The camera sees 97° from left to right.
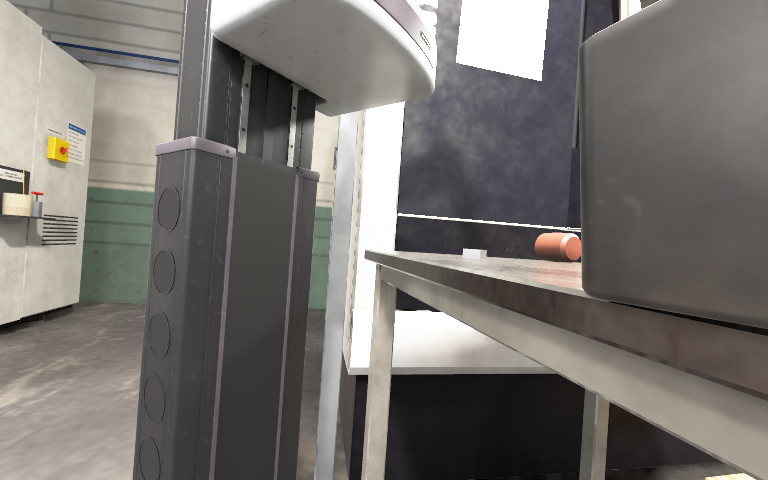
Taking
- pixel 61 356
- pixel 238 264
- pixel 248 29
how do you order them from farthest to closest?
1. pixel 61 356
2. pixel 238 264
3. pixel 248 29

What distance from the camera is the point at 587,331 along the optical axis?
182 mm

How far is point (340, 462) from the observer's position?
1.198 m

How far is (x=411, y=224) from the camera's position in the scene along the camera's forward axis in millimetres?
970

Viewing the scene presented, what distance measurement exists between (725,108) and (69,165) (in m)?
3.638

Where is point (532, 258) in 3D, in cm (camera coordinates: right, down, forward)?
(45.8, 5.7, 104.3)

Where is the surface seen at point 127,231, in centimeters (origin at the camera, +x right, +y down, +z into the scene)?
(-258.3, -8.6, 340.2)

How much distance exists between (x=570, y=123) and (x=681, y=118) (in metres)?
1.101

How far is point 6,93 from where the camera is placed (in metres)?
2.079

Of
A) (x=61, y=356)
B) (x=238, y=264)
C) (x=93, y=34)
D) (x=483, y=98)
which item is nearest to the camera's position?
(x=238, y=264)

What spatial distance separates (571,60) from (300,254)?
106.7 centimetres

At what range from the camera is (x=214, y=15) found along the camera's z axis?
401mm

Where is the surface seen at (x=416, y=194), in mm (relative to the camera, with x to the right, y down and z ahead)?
(93, -131, 972)

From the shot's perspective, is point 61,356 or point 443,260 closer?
point 443,260

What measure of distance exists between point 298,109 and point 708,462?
178.8cm

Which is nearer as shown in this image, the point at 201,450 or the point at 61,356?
the point at 201,450

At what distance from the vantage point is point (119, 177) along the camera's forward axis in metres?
3.386

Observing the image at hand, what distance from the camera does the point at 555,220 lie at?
3.469ft

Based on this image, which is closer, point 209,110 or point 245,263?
point 209,110

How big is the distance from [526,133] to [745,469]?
1035mm

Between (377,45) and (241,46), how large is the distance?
17.4cm

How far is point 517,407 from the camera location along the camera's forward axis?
107.5 centimetres

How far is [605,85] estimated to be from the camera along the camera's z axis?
152 millimetres
